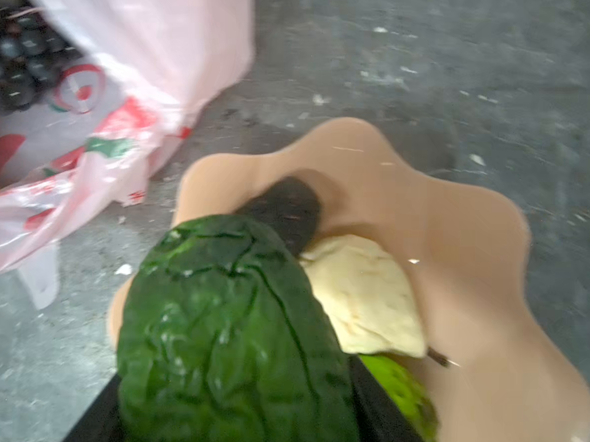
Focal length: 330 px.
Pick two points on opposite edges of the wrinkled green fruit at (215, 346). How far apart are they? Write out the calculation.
Physical size ≈ 4.9 cm
Edge pixels: (118, 346), (338, 346)
Size in pixels = 338 - 118 = 220 px
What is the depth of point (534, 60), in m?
0.260
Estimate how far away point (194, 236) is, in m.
0.085
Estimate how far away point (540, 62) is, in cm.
25.9
